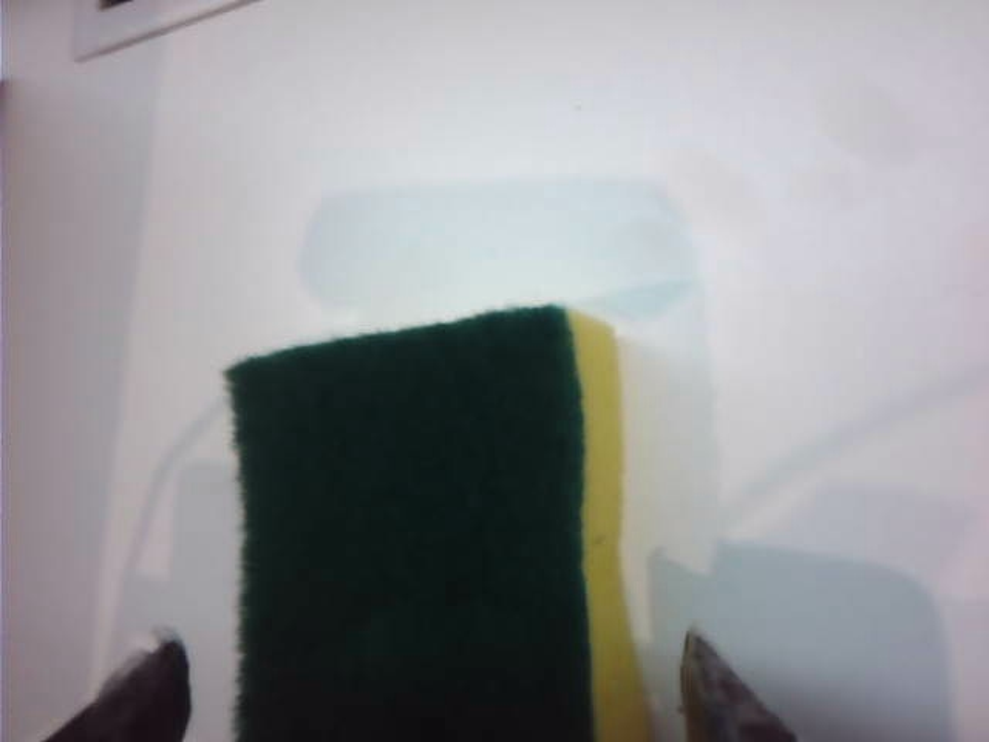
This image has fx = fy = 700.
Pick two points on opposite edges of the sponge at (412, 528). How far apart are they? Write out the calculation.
Physical span ≈ 7.1 cm
Edges: (244, 533), (619, 523)
Span in the image = √((619 - 244)² + (533 - 523)²) = 375 px
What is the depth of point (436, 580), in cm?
11.6
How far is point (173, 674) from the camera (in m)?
0.088
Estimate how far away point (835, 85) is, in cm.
12.5
